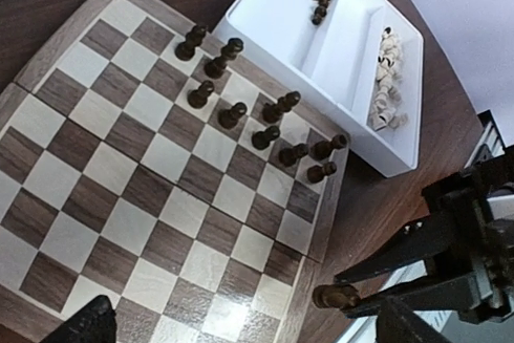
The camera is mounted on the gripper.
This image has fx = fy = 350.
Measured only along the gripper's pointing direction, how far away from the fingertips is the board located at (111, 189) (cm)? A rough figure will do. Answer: 13 cm.
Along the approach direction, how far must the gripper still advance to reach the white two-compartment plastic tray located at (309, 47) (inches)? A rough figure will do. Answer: About 14 in, forward only.
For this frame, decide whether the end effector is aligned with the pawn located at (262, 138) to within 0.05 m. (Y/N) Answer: Y
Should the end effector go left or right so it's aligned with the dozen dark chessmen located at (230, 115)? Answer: My answer: left.
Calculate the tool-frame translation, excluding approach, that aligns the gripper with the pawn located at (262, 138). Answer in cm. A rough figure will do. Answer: To center the pawn located at (262, 138) on the tool axis, the gripper moves 1 cm to the right and 4 cm down.
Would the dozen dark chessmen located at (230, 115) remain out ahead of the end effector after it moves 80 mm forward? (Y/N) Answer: Y
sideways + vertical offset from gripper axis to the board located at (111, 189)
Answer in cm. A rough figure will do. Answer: You'd move 9 cm to the left and 4 cm down.
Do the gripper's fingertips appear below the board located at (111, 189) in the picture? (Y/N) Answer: Y.
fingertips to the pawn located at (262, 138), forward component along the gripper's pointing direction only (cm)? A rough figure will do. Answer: That'd be 20 cm.
